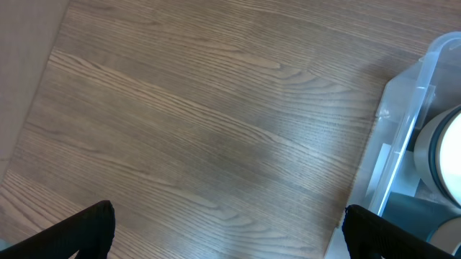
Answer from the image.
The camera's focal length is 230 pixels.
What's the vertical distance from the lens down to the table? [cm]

43.2cm.

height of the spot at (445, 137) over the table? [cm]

10.3cm.

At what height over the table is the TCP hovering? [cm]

33.7cm.

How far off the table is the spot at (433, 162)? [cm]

9.0cm.

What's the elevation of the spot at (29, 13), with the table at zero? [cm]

4.9cm.

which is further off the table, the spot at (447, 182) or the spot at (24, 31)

The spot at (447, 182).

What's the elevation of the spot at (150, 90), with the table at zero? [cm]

0.0cm.

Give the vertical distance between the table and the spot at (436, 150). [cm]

9.5cm.

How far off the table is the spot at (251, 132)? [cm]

0.0cm.

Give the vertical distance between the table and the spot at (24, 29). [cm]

4.3cm.

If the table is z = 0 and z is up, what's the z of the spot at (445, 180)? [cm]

10.2cm.

